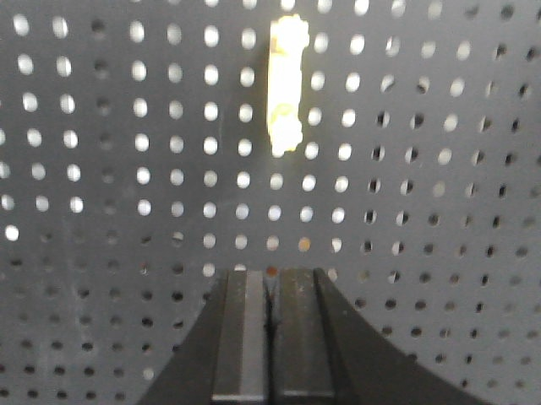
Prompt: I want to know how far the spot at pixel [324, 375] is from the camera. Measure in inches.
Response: I'd estimate 3.0 inches.

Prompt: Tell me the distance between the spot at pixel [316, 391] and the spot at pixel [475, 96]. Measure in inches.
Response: Somewhere around 6.7 inches.

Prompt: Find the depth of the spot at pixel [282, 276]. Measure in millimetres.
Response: 108 millimetres, roughly.

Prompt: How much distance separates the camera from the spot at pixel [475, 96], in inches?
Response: It's roughly 7.7 inches from the lens.

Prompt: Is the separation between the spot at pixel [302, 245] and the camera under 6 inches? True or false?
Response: false

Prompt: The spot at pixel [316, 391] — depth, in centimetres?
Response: Roughly 7.3 centimetres from the viewpoint.

